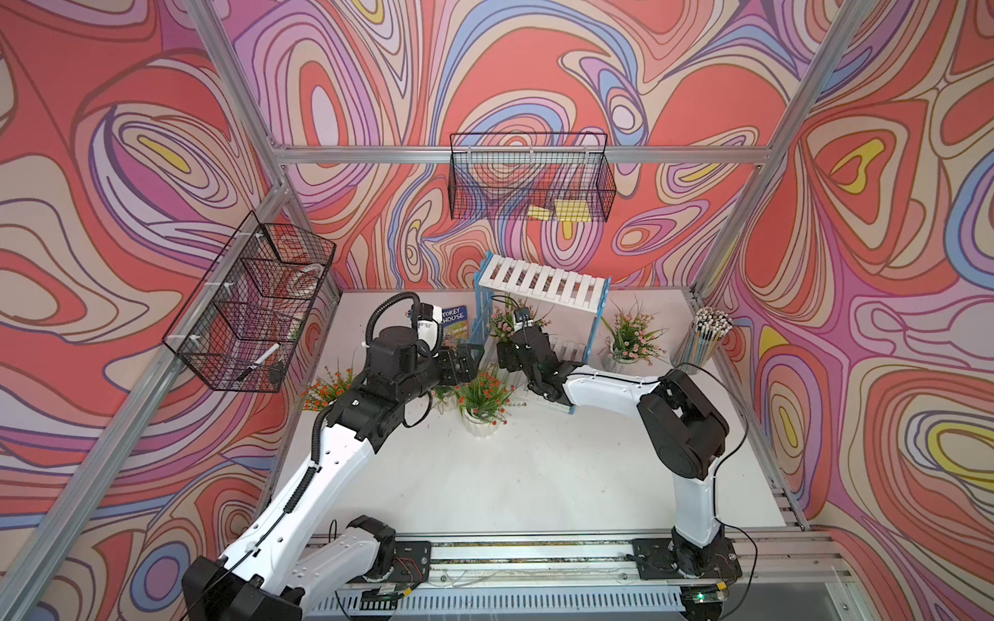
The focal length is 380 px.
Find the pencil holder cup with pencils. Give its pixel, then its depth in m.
(706, 327), 0.903 m
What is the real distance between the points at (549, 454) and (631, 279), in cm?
66.6
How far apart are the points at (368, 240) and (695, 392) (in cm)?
95.3
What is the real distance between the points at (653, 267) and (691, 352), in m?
0.353
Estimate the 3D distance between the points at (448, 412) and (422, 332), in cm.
36.6
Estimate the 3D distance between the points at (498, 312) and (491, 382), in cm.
17.3
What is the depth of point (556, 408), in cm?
95.5
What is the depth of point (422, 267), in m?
1.199
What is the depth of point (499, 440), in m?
0.916
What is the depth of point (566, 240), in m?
1.141
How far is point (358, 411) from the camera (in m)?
0.510
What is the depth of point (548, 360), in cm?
74.7
